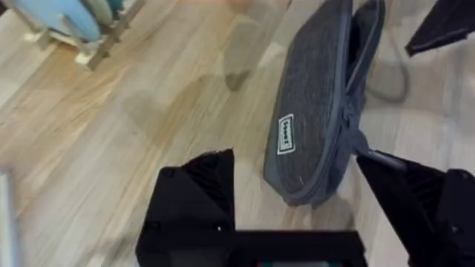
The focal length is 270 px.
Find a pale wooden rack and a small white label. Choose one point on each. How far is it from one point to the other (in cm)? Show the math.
Pale wooden rack: at (94, 49), depth ~ 30.6 cm
Small white label: at (286, 147), depth ~ 25.0 cm
Gap across the image ~ 23.4 cm
Depth gap = 30.6 - 25.0 = 5.6 cm
Total distance = sqrt(gap across the image**2 + depth gap**2) = sqrt(23.4**2 + 5.6**2) = 24.1 cm
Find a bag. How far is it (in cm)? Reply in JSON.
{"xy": [315, 136], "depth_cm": 22.2}
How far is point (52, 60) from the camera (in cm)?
31.4
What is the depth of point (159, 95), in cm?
30.9
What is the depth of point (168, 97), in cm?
30.9
